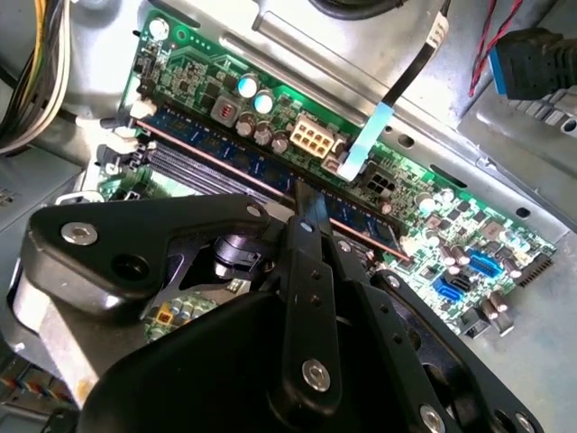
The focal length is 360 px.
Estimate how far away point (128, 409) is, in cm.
5.0
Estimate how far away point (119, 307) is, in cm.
6.4
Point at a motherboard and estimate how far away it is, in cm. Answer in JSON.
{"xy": [225, 128], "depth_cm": 16.5}
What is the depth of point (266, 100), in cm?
15.5
